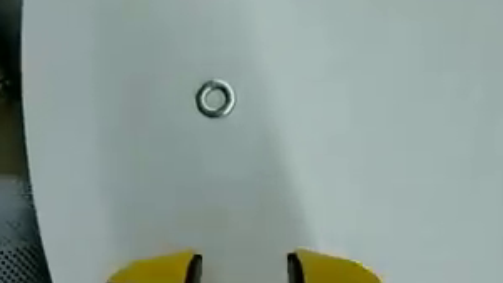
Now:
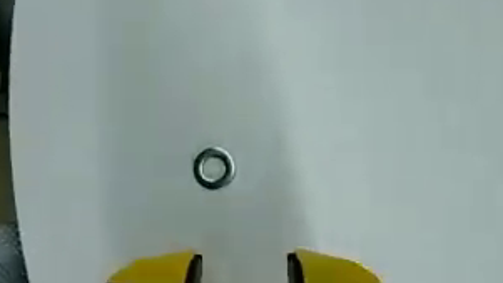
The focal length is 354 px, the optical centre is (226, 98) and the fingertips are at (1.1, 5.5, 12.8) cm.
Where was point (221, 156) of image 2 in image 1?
[221, 88]
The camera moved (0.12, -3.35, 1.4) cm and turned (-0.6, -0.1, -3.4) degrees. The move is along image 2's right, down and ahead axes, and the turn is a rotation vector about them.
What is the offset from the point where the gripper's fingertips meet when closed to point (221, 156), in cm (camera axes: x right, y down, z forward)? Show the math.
Match in image 1: (221, 88)
Lens distortion: small
Corrected for the turn = (221, 88) rotated by (0.6, 0.1, 3.4) degrees = (222, 84)
Parallax in y = 84 - 156 = -72 px
Pixels from centre = 84 - 98 = -14 px
Depth = (focal length * move down - pixels from centre * move ahead) / parallax = (354 * (-3.35) - (-14) * 1.4) / (-72) = (-1185.9 - (-19.6)) / (-72) = -1166.3 / (-72) = 16.2 cm
Right of the camera = (x - centre x) * depth / focal length = (221 - 226) * 16.2 / 354 = -0.2 cm
Down from the camera = (y - centre y) * depth / focal length = (156 - 98) * 16.2 / 354 = 2.7 cm
From the fingertips = (right, down, depth) - fingertips = (-0.2, 2.7, 16.2) - (1.1, 5.5, 12.8) = (-1.3, -2.8, 3.4) cm
Between the fingers? no
